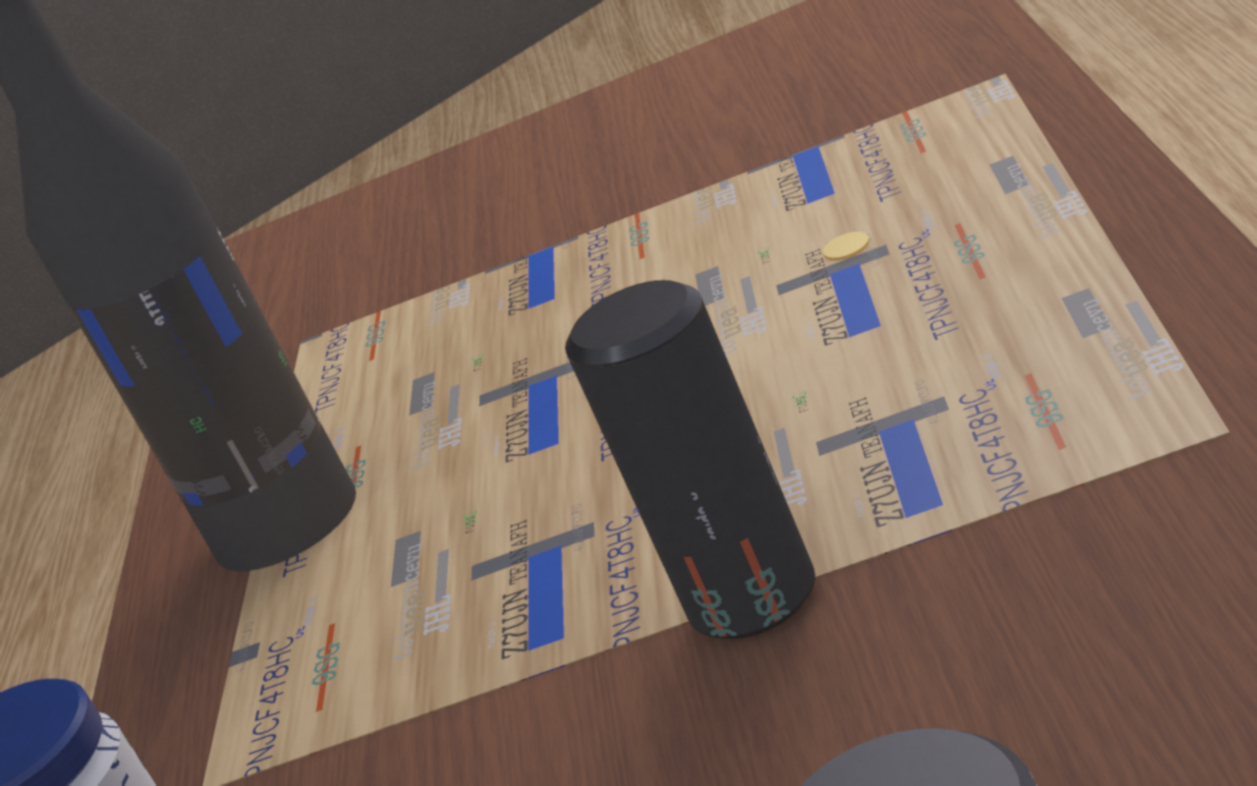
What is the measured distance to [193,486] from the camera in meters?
0.96

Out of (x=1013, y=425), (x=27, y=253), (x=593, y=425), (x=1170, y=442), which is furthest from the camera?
(x=27, y=253)

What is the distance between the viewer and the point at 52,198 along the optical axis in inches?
35.12

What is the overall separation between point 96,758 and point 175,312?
0.27 m

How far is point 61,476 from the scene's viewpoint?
9.079 ft

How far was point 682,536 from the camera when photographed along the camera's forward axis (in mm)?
755

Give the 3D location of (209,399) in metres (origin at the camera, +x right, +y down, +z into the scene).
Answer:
(-0.190, 0.003, 0.932)

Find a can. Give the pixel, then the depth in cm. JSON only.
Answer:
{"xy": [691, 458], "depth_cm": 73.7}

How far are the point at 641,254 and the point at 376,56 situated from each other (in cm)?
240.4

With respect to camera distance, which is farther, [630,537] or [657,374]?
[630,537]

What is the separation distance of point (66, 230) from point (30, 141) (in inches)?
1.62

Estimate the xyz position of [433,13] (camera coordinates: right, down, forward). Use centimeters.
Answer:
(-33.0, -64.3, 347.4)

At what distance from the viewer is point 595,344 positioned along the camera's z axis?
72.7 centimetres

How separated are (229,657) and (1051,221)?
0.43m

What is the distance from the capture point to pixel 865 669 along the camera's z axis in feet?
2.42

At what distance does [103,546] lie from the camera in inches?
99.61

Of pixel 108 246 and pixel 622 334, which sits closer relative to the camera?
pixel 622 334

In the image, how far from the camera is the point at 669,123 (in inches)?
50.04
